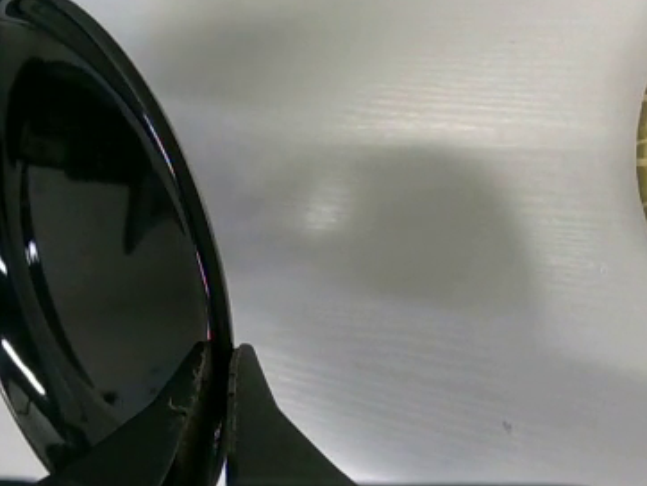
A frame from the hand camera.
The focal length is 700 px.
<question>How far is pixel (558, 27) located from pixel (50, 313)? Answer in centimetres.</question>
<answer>I get 22.6 cm.</answer>
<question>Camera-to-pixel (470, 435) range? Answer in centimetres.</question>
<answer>29.9 cm.</answer>
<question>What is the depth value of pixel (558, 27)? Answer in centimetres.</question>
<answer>Looks like 29.5 cm.</answer>
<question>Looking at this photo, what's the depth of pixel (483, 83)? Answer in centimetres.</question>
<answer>I'd estimate 30.6 cm.</answer>
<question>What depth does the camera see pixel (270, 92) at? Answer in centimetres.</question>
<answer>About 35.1 cm.</answer>
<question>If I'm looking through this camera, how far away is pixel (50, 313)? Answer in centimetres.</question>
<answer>Depth: 21.7 cm.</answer>
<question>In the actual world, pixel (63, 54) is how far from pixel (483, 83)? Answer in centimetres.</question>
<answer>They're about 19.0 cm apart.</answer>
